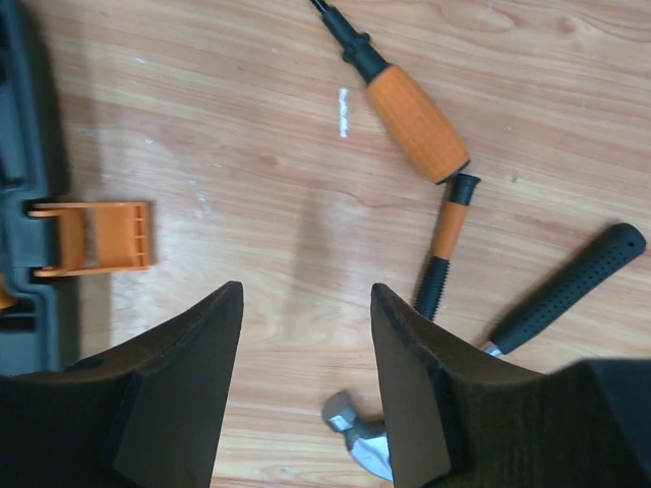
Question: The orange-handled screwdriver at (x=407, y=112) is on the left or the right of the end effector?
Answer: right

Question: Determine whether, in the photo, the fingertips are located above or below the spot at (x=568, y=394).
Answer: above

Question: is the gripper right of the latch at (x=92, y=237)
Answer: yes

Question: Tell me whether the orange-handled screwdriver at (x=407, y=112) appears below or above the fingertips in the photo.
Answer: above

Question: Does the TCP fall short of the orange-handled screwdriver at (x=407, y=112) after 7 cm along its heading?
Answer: yes

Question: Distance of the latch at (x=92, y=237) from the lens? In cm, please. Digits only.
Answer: 20.7

